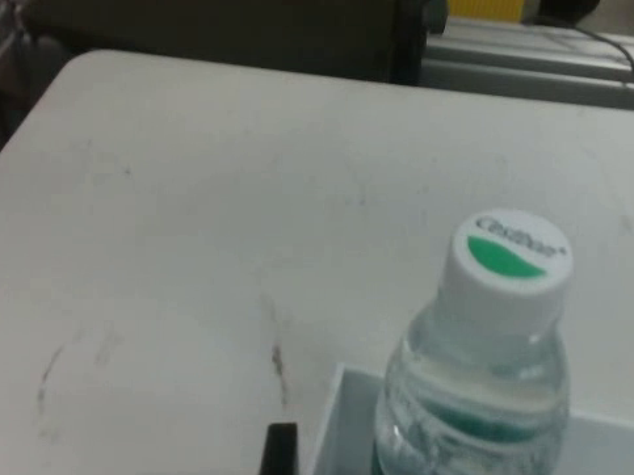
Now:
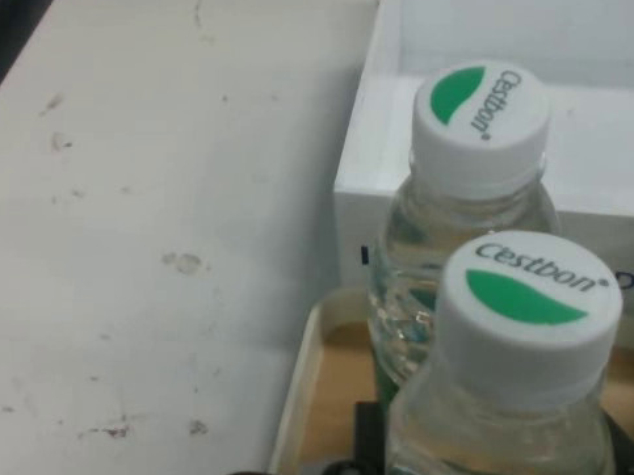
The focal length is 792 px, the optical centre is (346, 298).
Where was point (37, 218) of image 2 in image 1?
out of view
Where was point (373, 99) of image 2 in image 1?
out of view
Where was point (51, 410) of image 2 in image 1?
out of view
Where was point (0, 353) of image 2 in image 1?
out of view
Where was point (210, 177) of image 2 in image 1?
out of view
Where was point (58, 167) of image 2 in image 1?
out of view
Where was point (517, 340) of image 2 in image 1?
moved
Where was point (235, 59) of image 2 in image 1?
out of view
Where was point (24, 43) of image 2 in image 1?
out of view
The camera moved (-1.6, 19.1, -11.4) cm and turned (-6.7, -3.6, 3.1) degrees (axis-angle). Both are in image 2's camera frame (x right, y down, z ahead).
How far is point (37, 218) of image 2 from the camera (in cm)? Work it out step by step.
Match in image 1: out of view, so can't triangulate
Depth by eye ≈ 42.1 cm
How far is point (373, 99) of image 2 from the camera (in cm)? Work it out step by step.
Match in image 1: out of view, so can't triangulate
Depth by eye ≈ 37.4 cm
